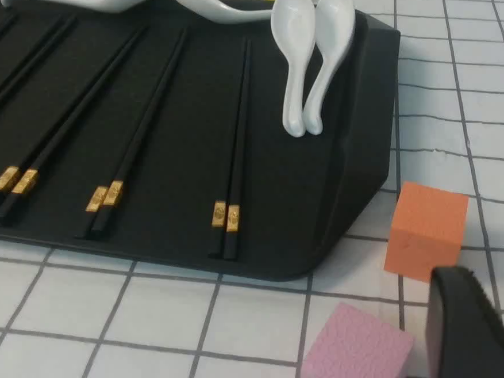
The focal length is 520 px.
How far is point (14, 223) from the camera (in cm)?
32.8
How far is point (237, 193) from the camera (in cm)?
33.5
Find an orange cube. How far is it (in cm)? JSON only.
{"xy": [426, 228], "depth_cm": 26.9}
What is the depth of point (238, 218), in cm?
31.8
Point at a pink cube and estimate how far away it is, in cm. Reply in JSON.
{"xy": [357, 343], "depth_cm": 23.3}
